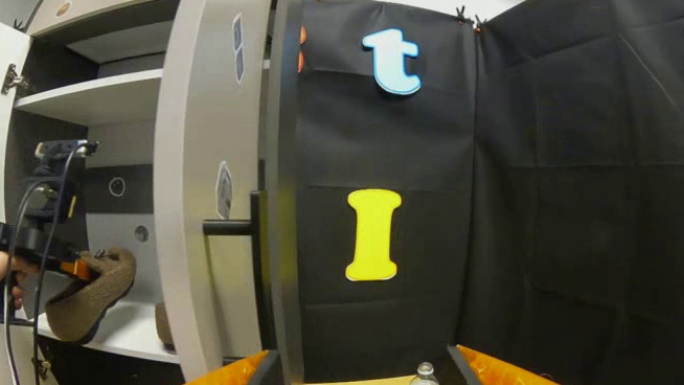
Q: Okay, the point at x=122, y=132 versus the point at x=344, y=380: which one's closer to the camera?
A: Going with the point at x=122, y=132.
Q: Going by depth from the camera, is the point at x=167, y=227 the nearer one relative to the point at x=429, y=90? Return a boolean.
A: True
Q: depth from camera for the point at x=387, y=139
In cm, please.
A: That's 108.2 cm.
